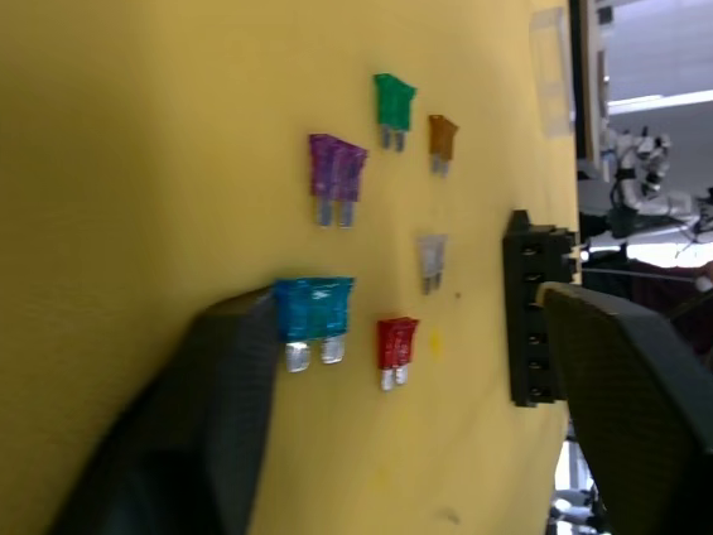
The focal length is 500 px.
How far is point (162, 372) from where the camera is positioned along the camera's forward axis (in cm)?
7.2

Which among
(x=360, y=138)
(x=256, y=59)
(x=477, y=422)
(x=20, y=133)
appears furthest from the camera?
(x=477, y=422)

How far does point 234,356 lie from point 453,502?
0.147 m

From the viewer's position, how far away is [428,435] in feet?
0.534

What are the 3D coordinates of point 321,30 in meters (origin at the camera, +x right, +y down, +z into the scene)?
(-0.008, -0.055, 0.115)

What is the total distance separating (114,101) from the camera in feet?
0.226

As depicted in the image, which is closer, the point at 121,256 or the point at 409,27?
the point at 121,256

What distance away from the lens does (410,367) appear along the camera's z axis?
0.500ft

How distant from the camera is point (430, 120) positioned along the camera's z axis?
17.2cm

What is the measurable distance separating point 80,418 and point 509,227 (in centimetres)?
24.1

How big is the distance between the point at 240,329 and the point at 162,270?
0.061 feet

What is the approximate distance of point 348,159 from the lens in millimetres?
119

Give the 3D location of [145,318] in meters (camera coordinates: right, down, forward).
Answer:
(-0.030, 0.007, 0.072)

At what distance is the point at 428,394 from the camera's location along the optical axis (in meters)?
0.164

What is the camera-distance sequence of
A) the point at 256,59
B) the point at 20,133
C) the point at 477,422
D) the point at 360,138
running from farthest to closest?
the point at 477,422
the point at 360,138
the point at 256,59
the point at 20,133

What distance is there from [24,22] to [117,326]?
3.8cm

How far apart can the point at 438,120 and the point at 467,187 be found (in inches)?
1.82

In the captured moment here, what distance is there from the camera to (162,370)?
7.4 cm

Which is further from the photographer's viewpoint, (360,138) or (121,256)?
(360,138)

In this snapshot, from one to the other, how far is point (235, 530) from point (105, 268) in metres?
0.038

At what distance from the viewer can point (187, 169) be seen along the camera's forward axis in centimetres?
8.0

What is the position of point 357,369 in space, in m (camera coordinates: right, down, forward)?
(0.000, 0.025, 0.124)

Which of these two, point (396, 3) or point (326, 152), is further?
point (396, 3)
